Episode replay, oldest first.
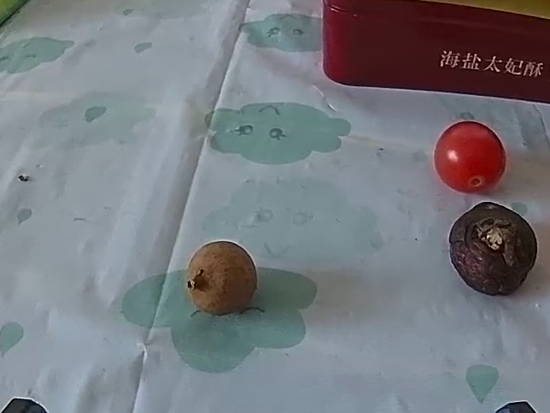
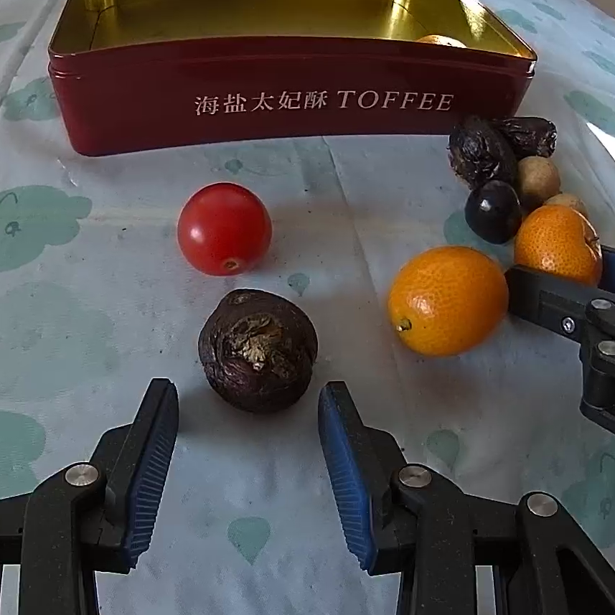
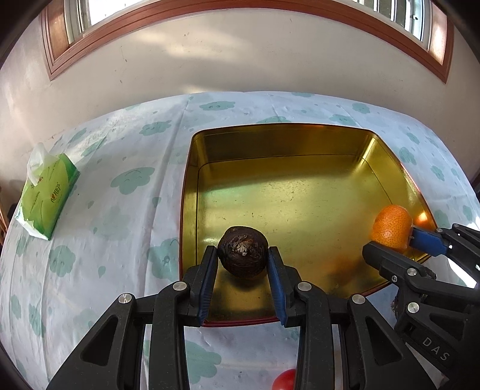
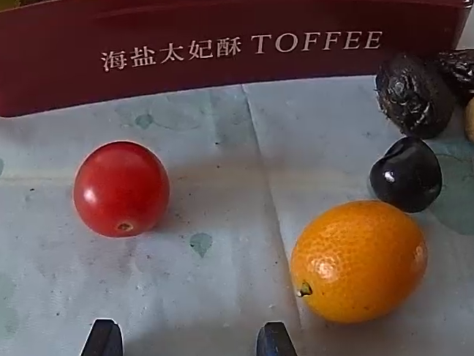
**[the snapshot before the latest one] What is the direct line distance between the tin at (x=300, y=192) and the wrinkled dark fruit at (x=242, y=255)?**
~11.4 cm

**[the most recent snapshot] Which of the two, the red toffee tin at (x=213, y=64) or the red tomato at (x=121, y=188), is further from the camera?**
the red toffee tin

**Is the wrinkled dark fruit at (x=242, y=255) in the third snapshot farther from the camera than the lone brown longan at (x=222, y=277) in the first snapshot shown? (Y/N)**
N

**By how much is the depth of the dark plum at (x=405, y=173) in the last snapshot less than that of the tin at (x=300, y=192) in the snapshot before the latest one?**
5.5 cm

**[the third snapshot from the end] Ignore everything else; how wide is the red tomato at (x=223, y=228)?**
~3.0 cm

